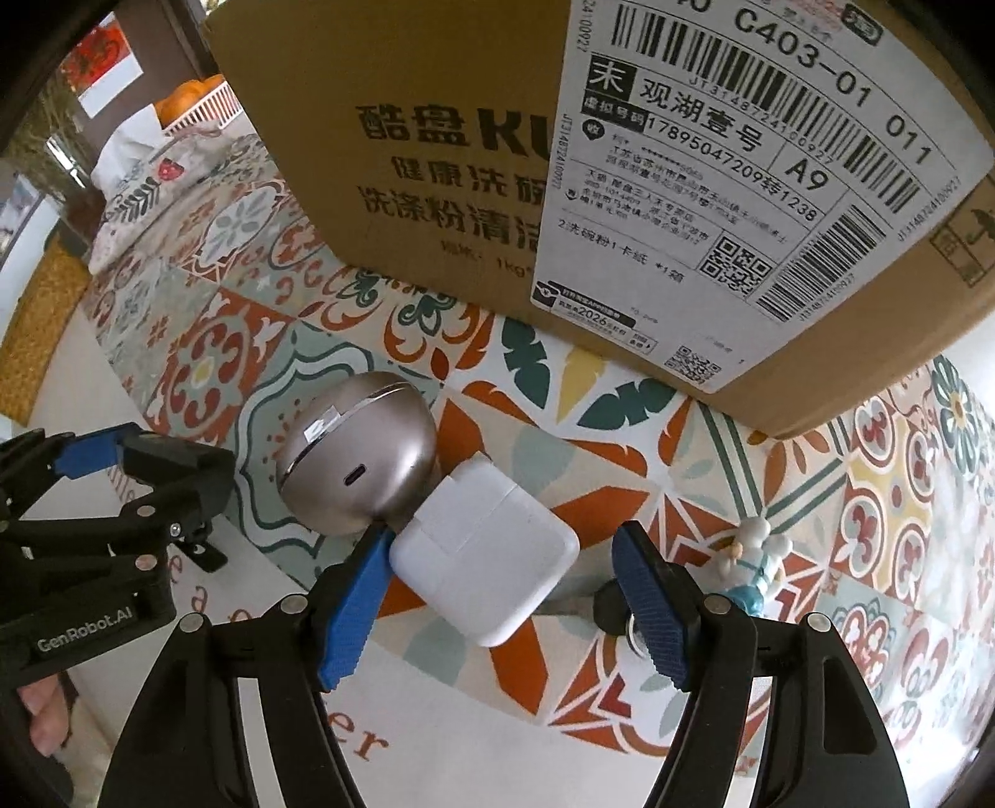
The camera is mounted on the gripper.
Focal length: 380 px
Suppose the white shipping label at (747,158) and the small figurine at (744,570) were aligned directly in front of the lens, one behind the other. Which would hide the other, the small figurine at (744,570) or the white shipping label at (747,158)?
The white shipping label.

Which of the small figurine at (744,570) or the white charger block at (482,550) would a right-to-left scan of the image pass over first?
The small figurine.

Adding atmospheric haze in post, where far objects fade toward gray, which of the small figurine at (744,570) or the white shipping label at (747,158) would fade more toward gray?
The small figurine.

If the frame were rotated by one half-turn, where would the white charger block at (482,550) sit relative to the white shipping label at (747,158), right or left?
Right.

